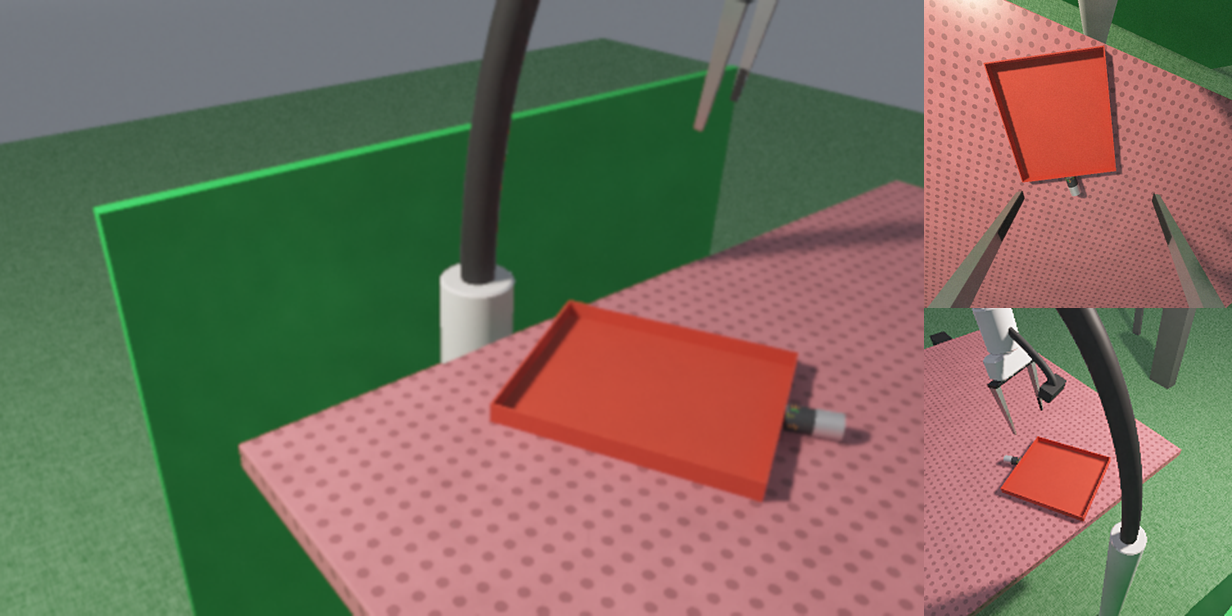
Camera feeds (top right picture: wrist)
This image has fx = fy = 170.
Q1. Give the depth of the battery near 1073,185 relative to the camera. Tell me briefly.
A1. The camera sees the battery near 1073,185 at a depth of 15.6 in.

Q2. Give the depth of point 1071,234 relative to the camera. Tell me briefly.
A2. The camera sees point 1071,234 at a depth of 19.1 in.

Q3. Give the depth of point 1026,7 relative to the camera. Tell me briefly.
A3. The camera sees point 1026,7 at a depth of 42.4 in.

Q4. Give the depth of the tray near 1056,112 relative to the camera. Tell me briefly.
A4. The camera sees the tray near 1056,112 at a depth of 14.3 in.

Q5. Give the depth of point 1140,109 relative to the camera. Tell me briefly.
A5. The camera sees point 1140,109 at a depth of 13.6 in.

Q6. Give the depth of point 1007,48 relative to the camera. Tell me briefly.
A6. The camera sees point 1007,48 at a depth of 13.1 in.

